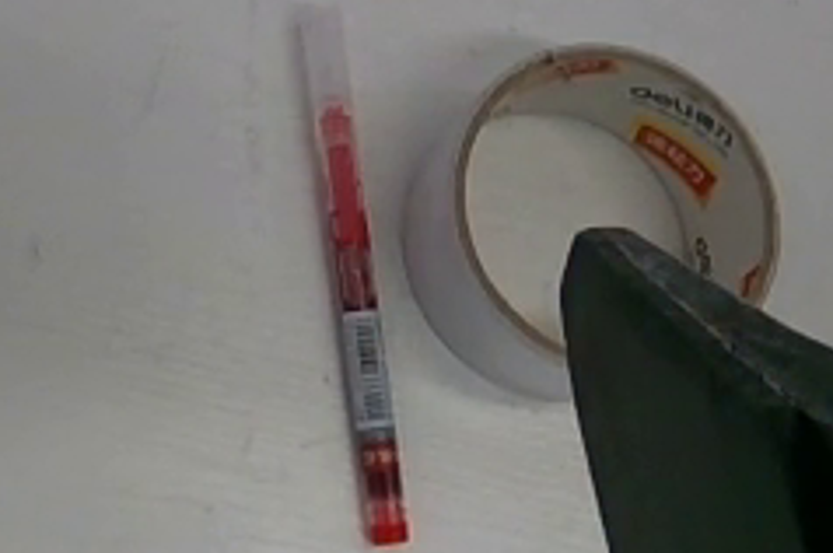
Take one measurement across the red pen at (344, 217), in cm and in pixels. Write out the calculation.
Real size ≈ 14.0 cm
Edges: (318, 13), (388, 544)
Size in pixels = √((388 − 318)² + (544 − 13)²) = 536 px
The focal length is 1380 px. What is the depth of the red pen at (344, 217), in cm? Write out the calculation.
Depth = focal length × real size ÷ size in pixels = 1380 × 14.0 ÷ 536 = 36.0 cm
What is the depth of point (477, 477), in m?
0.35
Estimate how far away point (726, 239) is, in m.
0.36
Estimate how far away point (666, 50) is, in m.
0.40
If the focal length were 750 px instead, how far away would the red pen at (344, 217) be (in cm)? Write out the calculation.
Depth = focal length × real size ÷ size in pixels = 750 × 14.0 ÷ 536 = 19.6 cm
